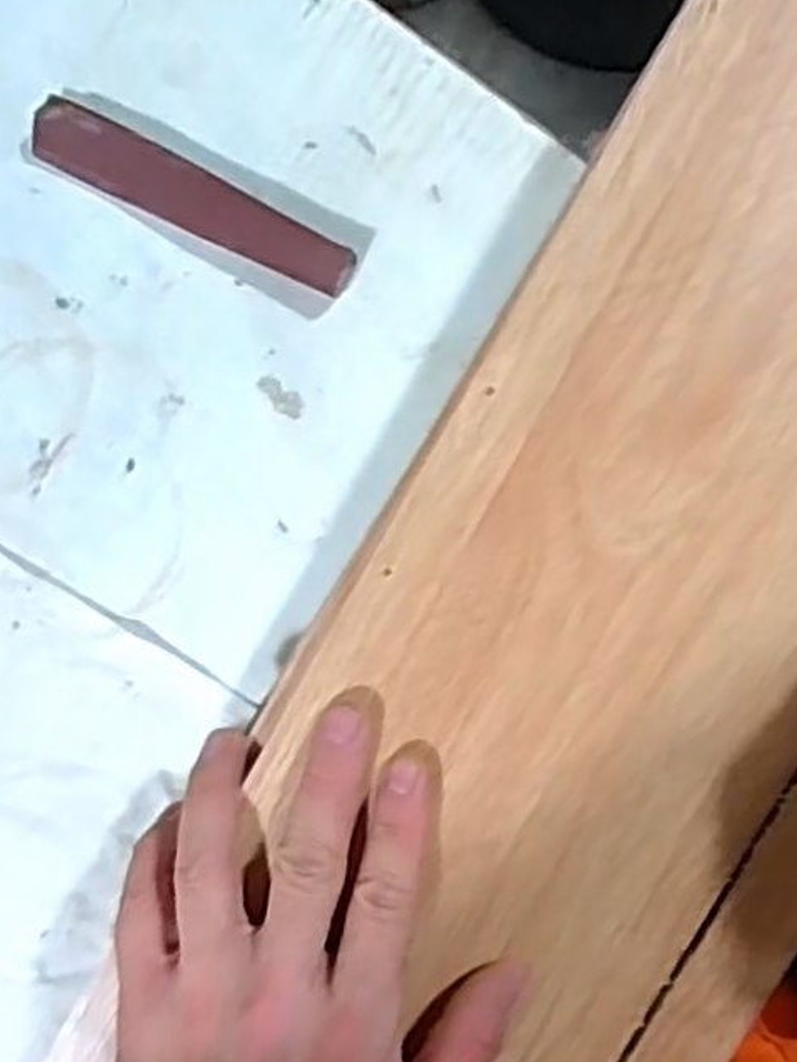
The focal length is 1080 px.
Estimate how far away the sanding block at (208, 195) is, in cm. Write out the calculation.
Opposite edges: (33, 118), (350, 279)
Real size ~ 12.1 cm
Apparent size = sqrt((350 - 33)**2 + (279 - 118)**2) = 356 px
Depth = focal length * real size / apparent size = 1080 * 12.1 / 356 = 36.7 cm
